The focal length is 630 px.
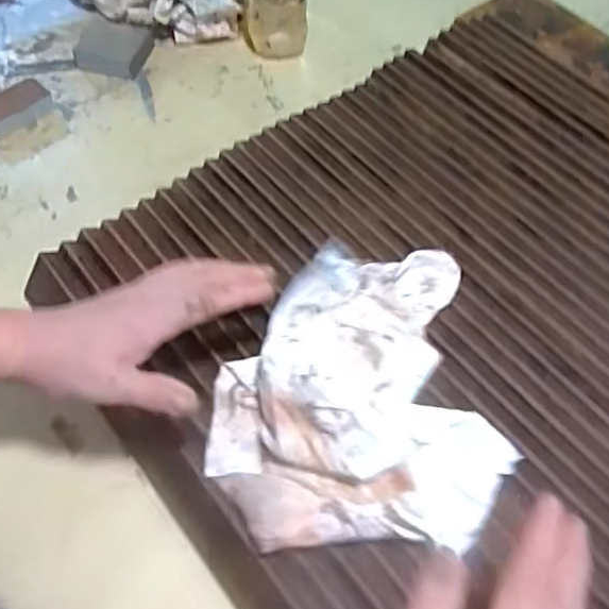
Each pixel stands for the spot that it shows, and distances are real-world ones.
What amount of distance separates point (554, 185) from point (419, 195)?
0.441 feet

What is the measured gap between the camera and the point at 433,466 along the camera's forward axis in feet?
1.487

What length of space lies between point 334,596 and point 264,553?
0.052m

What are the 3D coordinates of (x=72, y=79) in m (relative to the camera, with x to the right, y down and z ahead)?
(-0.264, -0.263, 0.742)

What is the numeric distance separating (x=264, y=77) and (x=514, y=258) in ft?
1.253

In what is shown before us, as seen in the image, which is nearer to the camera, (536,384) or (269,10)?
(536,384)

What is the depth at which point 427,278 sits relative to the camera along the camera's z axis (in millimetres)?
519

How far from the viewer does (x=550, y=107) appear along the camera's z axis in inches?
25.09

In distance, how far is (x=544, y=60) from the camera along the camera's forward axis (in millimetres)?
677

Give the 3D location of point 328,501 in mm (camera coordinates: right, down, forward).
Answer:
(19, 125, 428)

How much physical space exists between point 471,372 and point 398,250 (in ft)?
0.418

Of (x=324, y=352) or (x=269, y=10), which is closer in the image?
(x=324, y=352)

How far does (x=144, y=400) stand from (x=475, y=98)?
1.489 ft

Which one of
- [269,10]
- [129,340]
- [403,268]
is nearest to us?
[129,340]

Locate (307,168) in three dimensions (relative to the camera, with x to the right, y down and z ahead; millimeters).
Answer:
(5, -133, 606)

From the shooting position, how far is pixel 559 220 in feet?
1.854

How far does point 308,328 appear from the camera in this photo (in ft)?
1.602

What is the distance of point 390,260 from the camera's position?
0.540 metres

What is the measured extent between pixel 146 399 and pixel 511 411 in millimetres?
262

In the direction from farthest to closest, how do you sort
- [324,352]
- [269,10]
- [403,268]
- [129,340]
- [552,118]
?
[269,10], [552,118], [403,268], [324,352], [129,340]

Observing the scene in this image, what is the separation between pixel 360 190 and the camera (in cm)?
59.1

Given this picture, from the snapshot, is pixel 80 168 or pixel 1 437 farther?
pixel 80 168

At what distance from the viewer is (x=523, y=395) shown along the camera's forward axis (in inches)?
19.02
